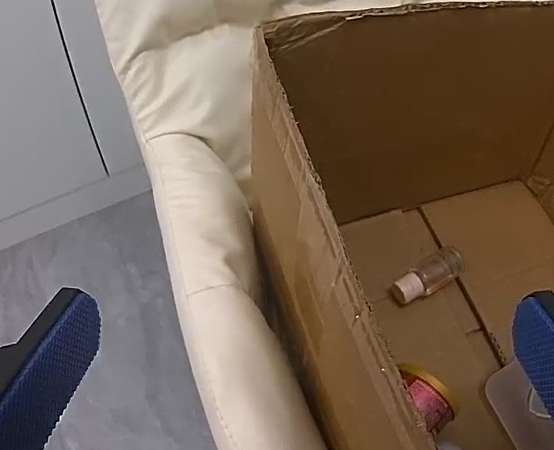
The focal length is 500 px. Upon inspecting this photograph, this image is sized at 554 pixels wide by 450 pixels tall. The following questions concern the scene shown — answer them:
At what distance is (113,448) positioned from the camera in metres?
0.731

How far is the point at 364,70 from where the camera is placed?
1.007ft

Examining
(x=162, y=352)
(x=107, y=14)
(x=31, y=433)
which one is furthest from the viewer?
(x=162, y=352)

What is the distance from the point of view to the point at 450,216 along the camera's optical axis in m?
0.447

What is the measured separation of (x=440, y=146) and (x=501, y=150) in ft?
0.262

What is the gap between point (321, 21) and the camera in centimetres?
27.0

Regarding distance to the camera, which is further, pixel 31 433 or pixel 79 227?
pixel 79 227

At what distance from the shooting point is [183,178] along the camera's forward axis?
35.5 cm

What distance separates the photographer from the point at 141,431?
752mm

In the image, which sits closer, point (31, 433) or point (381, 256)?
point (31, 433)

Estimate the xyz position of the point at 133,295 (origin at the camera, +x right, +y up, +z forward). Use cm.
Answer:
(-27.2, -13.9, 90.6)

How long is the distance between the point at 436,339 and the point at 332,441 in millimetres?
147

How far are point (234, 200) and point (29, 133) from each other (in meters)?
0.622

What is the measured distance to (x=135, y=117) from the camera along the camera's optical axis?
39.6 centimetres

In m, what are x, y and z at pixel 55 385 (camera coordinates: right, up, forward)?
(-0.045, -0.034, 0.090)

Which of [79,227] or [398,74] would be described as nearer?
[398,74]

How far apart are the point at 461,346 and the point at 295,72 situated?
247mm

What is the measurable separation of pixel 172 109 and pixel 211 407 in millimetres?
242

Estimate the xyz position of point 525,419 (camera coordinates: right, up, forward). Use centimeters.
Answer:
(17.4, -14.7, 30.6)

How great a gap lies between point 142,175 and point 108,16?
0.671 m

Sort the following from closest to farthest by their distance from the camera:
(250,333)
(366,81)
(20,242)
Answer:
1. (250,333)
2. (366,81)
3. (20,242)

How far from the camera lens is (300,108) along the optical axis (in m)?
0.316

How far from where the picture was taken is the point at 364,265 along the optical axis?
416 mm
